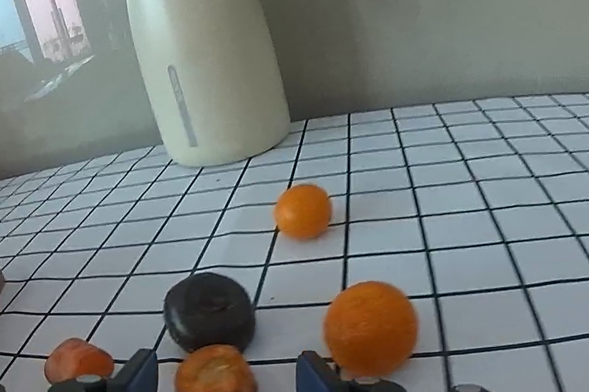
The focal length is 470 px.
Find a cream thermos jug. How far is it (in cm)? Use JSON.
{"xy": [197, 19], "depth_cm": 37.7}
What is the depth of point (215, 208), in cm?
36.6
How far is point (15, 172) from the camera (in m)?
0.688
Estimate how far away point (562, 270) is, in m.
0.197
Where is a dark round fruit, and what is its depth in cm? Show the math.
Location: (207, 309)
Endpoints: (163, 312), (253, 310)
Span in pixels = sqrt((253 - 163)^2 + (312 - 310)^2) = 90 px
True span: about 4.3 cm
Distance from the camera = focal length * true span / span in pixels = 470 * 4.3 / 90 = 22.5 cm
